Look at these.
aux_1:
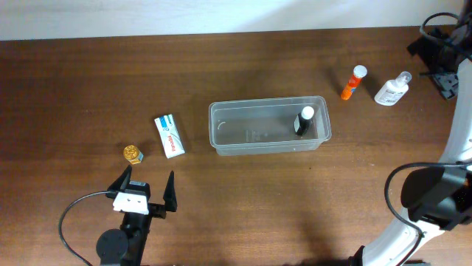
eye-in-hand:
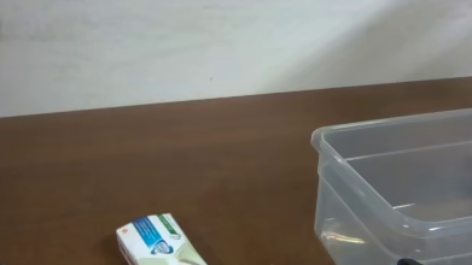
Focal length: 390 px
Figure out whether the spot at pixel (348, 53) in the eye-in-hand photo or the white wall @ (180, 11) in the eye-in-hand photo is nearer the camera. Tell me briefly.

Closer: the white wall @ (180, 11) in the eye-in-hand photo

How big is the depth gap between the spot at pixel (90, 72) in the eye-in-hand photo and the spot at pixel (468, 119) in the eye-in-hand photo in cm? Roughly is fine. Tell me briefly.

20 cm behind.

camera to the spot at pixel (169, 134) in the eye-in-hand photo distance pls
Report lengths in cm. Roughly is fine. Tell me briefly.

Depth: 53 cm.

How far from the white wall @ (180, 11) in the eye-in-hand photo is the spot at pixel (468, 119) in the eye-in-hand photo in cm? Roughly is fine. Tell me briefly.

Just about 39 cm.

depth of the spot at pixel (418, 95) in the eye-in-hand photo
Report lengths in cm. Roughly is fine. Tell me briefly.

Around 67 cm.

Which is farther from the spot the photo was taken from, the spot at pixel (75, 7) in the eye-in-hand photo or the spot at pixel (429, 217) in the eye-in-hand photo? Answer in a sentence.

That's the spot at pixel (75, 7) in the eye-in-hand photo.

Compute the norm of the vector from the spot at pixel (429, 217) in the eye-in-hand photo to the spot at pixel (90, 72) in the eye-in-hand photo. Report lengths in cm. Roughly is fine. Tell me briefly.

~47 cm

